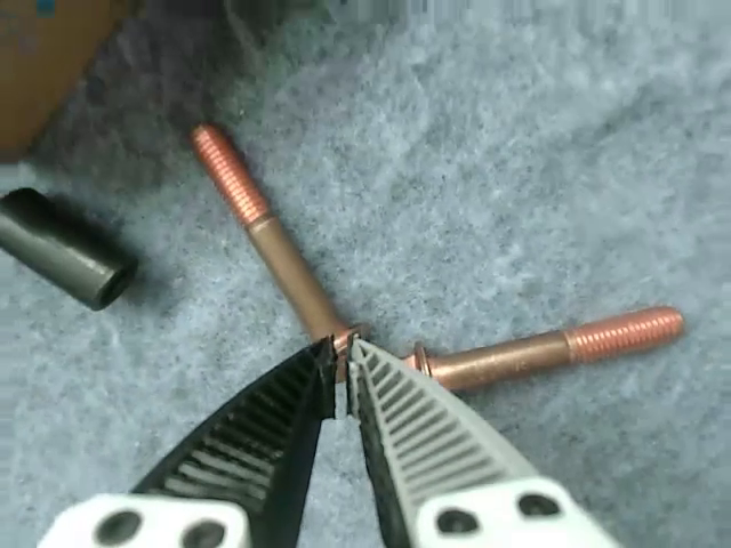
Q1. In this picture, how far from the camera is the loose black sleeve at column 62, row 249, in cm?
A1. 13.2 centimeters

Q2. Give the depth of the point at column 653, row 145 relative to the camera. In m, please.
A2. 0.126 meters

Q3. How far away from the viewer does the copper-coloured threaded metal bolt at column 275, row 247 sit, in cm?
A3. 13.3 centimeters

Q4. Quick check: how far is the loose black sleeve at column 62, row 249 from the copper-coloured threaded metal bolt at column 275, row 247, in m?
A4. 0.054 meters

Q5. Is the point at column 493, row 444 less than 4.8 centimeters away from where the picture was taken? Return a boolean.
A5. false

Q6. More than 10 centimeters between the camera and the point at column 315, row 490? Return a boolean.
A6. true

